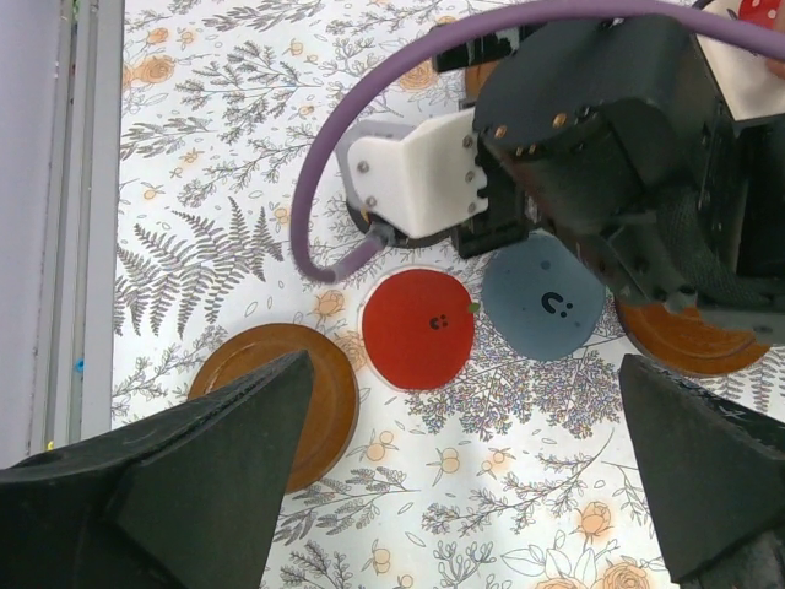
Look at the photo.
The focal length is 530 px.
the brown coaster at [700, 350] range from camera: 34.0 cm
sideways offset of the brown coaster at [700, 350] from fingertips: 15.1 cm to the right
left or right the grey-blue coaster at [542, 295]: right
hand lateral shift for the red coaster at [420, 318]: 3.3 cm to the left
